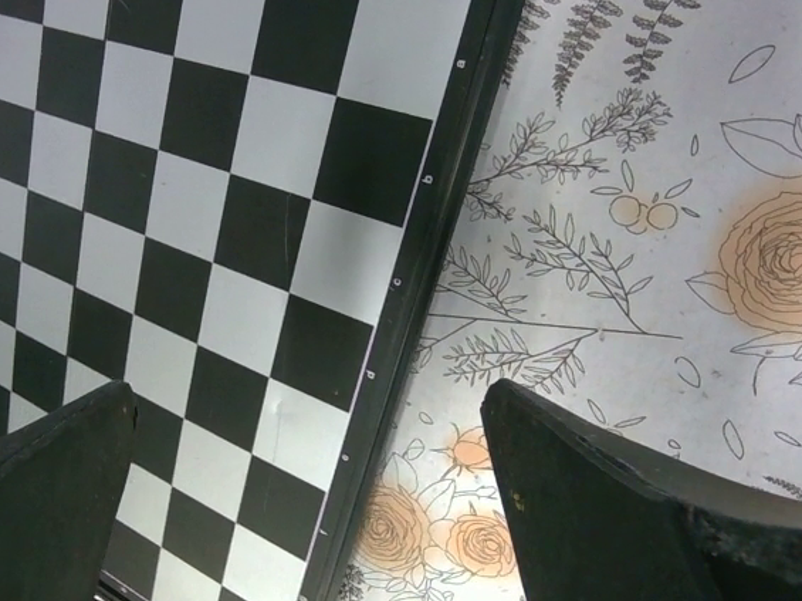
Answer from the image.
- How far laterally do the gripper fingers have to travel to be aligned with the chessboard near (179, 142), in inches?
- Left by 2.0 in.
- Distance from the jaw tips to the chessboard along the approach axis, in inches?
- 4.9 in.
